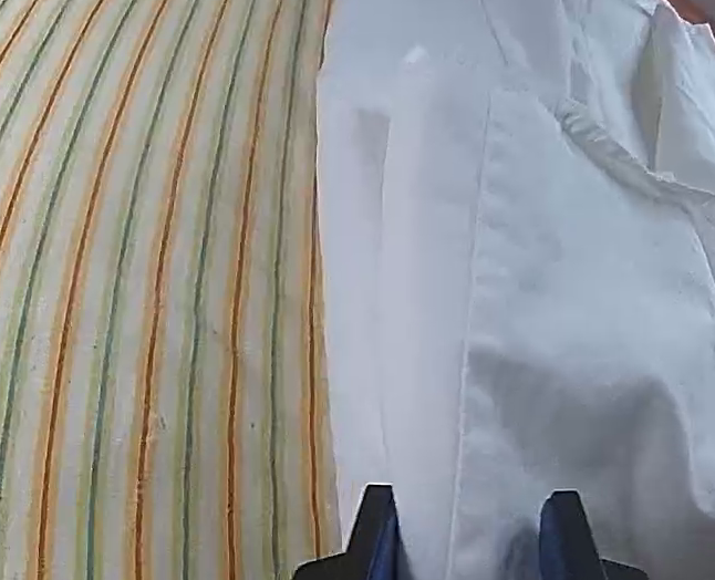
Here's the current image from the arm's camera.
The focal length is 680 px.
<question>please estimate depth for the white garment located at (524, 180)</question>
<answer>15.1 cm</answer>
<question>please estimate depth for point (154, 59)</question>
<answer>17.2 cm</answer>
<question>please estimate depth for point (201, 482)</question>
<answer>12.5 cm</answer>
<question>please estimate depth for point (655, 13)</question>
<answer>32.0 cm</answer>
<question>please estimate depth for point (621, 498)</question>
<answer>12.7 cm</answer>
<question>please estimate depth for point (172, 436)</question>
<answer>12.7 cm</answer>
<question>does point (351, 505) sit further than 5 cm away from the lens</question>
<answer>yes</answer>
